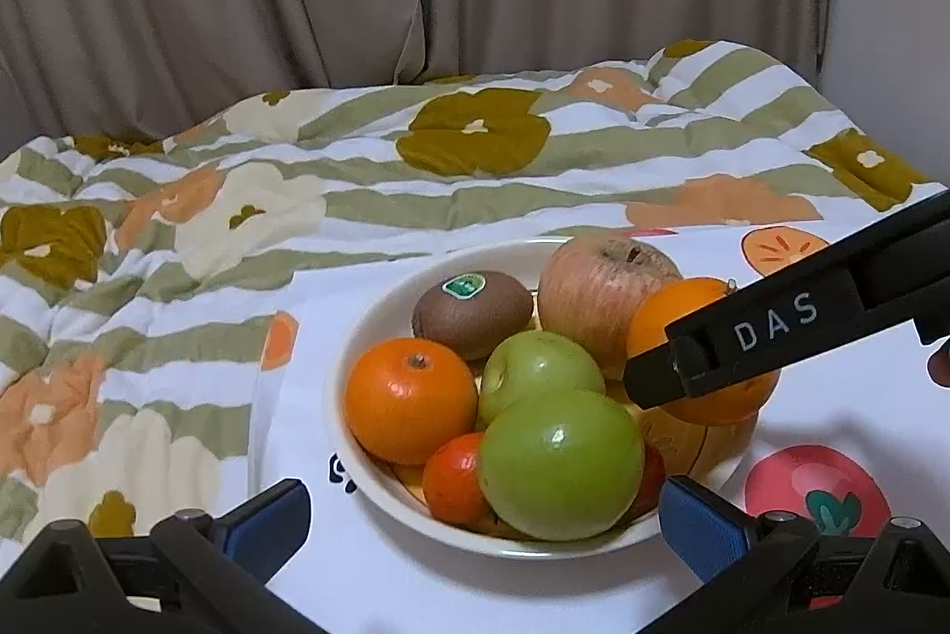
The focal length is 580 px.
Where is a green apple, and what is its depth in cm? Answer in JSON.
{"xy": [560, 461], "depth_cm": 17.7}
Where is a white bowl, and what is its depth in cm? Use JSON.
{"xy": [521, 259], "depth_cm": 32.9}
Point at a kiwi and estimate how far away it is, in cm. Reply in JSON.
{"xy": [474, 311], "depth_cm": 27.6}
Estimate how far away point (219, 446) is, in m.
0.532
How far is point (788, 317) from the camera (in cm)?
10.4
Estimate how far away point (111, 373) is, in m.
0.624
